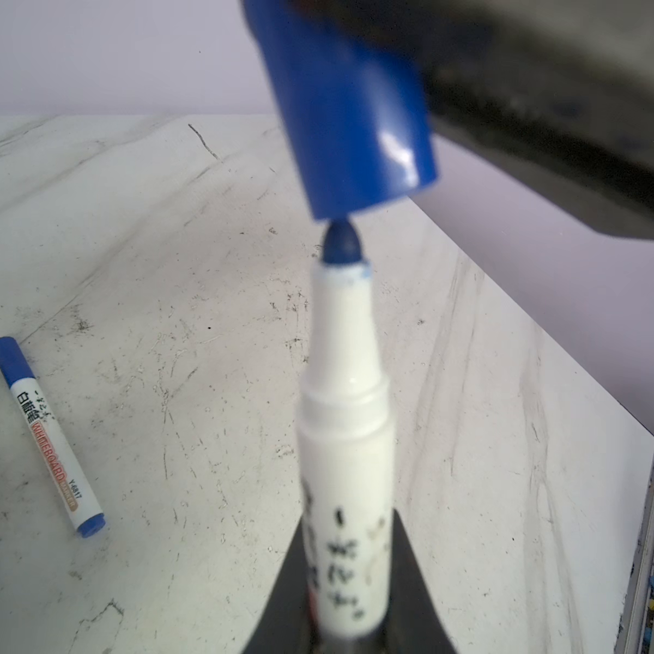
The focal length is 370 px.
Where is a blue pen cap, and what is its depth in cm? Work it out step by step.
Pixel: (7, 352)
Opposite edges: (0, 337), (20, 379)
Span in the image = sqrt((20 - 0)^2 + (379 - 337)^2) = 47 px
True span: about 3.1 cm
Depth = focal length * true span / span in the image = 370 * 3.1 / 47 = 24.4 cm
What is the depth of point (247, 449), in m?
0.28
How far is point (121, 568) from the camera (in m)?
0.21
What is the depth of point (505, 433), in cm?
38.8
